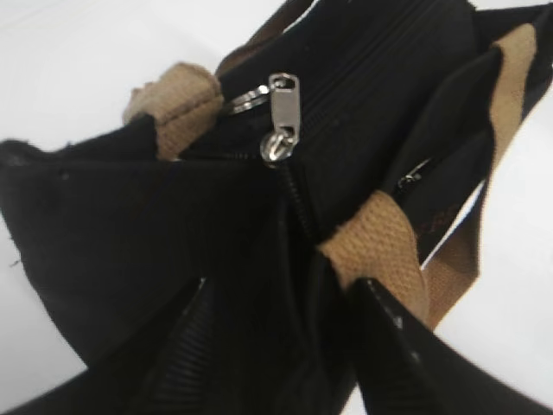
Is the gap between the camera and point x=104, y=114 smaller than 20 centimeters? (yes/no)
no
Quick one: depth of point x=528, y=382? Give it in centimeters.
Measured from the camera, point x=528, y=382 is 27.3 centimeters away.
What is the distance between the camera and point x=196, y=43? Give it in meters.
Point x=196, y=43 is at a depth of 0.361 meters.
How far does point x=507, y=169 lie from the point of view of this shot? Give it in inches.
The range from the camera to point x=507, y=169 is 13.7 inches.
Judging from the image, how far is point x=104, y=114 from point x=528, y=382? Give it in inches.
Between point x=104, y=114 and point x=528, y=382, the distance is 13.5 inches.
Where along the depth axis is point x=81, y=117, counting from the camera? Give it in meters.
Measured from the camera, point x=81, y=117 is 0.312 meters away.
